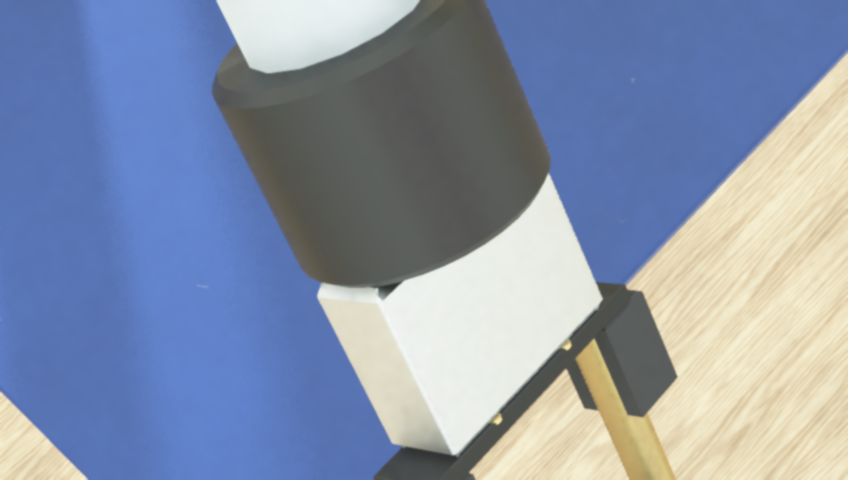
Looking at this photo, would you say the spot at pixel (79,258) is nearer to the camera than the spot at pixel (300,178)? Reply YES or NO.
NO
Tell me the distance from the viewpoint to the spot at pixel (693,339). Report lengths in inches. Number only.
56.1
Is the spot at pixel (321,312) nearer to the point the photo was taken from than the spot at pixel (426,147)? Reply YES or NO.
NO
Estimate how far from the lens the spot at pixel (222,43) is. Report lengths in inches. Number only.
30.1
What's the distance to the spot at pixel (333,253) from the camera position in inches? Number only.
17.7
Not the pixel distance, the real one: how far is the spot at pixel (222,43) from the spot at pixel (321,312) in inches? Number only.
5.0
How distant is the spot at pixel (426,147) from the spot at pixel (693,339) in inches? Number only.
40.3
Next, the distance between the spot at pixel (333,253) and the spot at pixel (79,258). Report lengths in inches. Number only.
12.6
